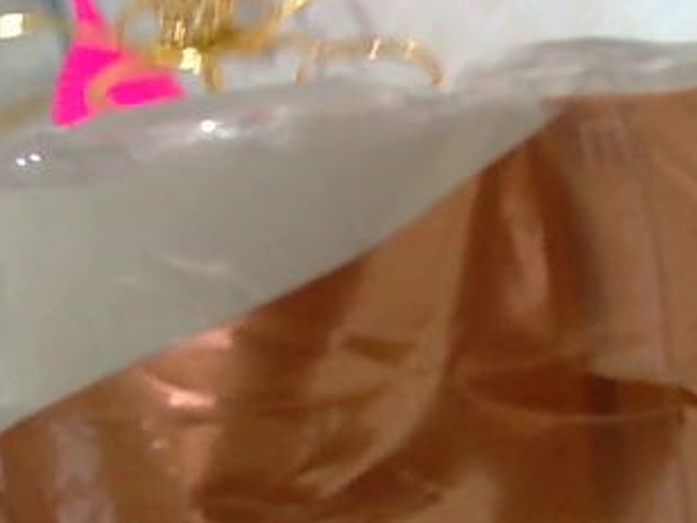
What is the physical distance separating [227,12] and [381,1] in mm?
219

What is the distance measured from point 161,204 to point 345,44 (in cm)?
57.7

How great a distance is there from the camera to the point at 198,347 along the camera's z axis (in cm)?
5.5

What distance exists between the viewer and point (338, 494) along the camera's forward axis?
5.4 cm

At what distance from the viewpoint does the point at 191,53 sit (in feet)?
1.222

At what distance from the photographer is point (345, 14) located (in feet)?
1.995

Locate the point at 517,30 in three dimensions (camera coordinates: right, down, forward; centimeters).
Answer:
(10.0, -13.7, 52.3)

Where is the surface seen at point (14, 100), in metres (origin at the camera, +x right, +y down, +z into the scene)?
(-0.278, -0.135, 0.798)

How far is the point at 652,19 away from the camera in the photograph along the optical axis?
460 millimetres

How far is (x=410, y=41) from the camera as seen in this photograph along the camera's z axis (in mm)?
582

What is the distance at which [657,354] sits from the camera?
5.8 cm

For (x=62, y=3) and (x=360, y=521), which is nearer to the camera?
(x=360, y=521)

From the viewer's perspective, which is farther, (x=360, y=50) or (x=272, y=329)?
(x=360, y=50)

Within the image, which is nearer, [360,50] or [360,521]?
[360,521]

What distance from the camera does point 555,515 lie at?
0.054 m

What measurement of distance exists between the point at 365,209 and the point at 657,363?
0.022 m
